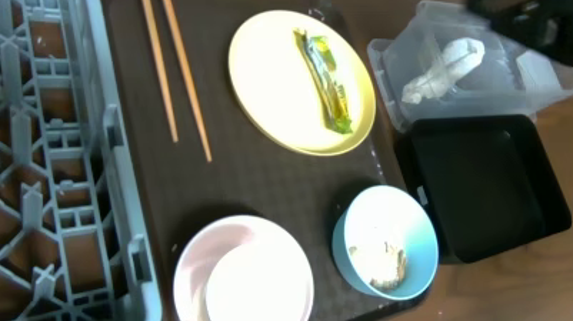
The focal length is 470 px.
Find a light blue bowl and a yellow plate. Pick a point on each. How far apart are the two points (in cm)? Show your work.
Light blue bowl: pixel (386, 210), depth ≈ 51.8 cm
Yellow plate: pixel (267, 67), depth ≈ 52.1 cm
Difference across the image ≈ 20.8 cm
Depth difference = 52.1 − 51.8 = 0.3 cm
Distance = √(difference across the image² + depth difference²) = √(20.8² + 0.3²) = 20.8 cm
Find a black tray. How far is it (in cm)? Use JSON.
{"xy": [267, 181], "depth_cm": 47.5}
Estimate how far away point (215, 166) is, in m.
0.45
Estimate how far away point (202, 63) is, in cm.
47.8
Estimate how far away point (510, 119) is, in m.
0.71
